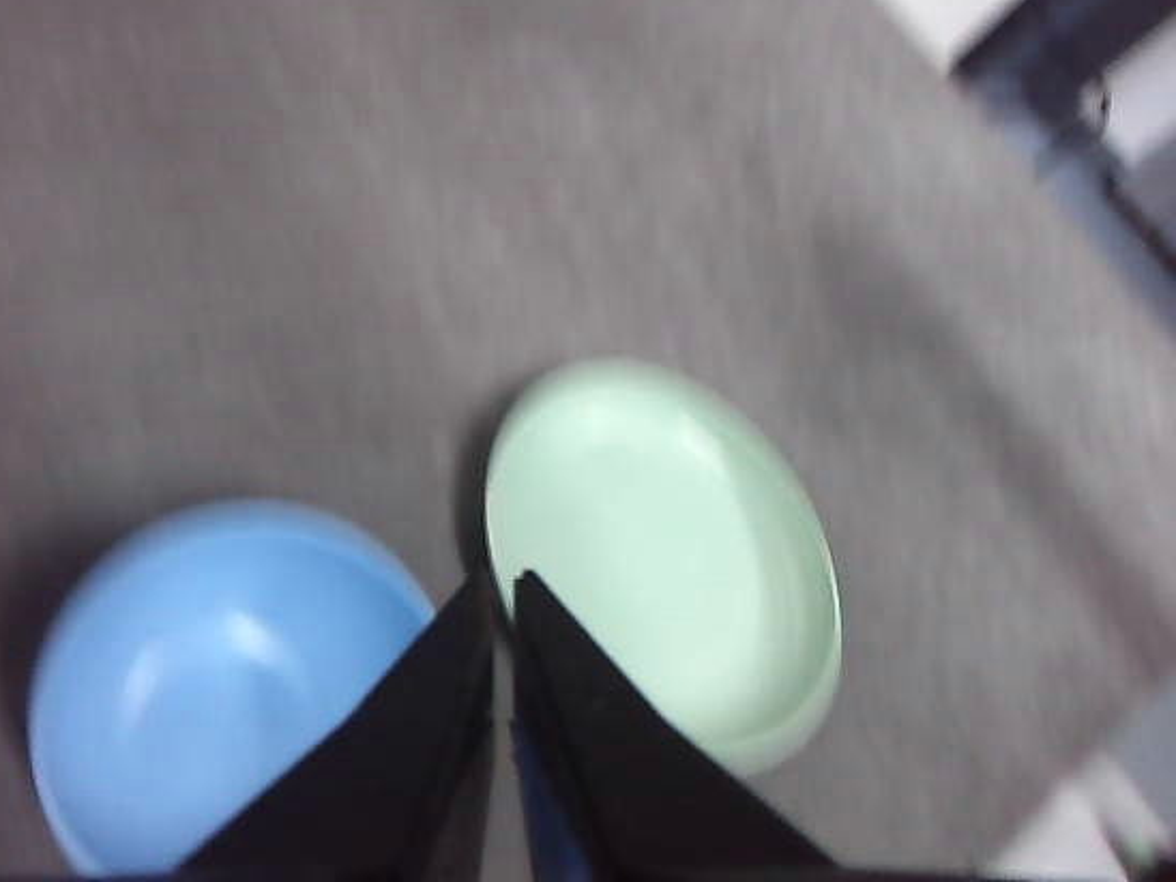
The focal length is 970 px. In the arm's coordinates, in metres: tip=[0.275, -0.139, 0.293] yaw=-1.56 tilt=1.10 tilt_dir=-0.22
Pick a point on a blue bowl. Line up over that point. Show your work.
Blue bowl: at (239, 625)
Spot straight below the gripper: below the image
Gap right in the image ≈ 0.001 m
Gap up in the image ≈ 0.107 m
Image right, in the arm's axes = (cos(yaw), sin(yaw)) = (cos(-1.56), sin(-1.56)) = (0.011, -1.000)
Image up, in the arm's axes = (-sin(yaw), cos(yaw)) = (1.000, 0.011)
Move = gap right · image right + gap up · image up = 0.001 · (0.011, -1.000) + 0.107 · (1.000, 0.011) = (0.107, 0.000) m
Target = tip + move = (0.275, -0.139) + (0.107, 0.000) = (0.382, -0.139) m
Distance to move = √(0.107² + 0.000²) = 0.107 m
Lined up before moving (within 0.02 m)? 0.107 ≥ 0.02, so no
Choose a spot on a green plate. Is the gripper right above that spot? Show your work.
Green plate: at (634, 490)
Spot straight below the gripper: below the image
Gap right in the image ≈ 0.188 m
Gap up in the image ≈ 0.219 m
Image right, in the arm's axes = (cos(yaw), sin(yaw)) = (cos(-1.56), sin(-1.56)) = (0.011, -1.000)
Image up, in the arm's axes = (-sin(yaw), cos(yaw)) = (1.000, 0.011)
Move = gap right · image right + gap up · image up = 0.188 · (0.011, -1.000) + 0.219 · (1.000, 0.011) = (0.221, -0.186) m
Target = tip + move = (0.275, -0.139) + (0.221, -0.186) = (0.496, -0.325) m
Distance to move = √(0.221² + (-0.186)²) = 0.289 m
Lined up (within 0.02 m)? 0.289 ≥ 0.02, so no
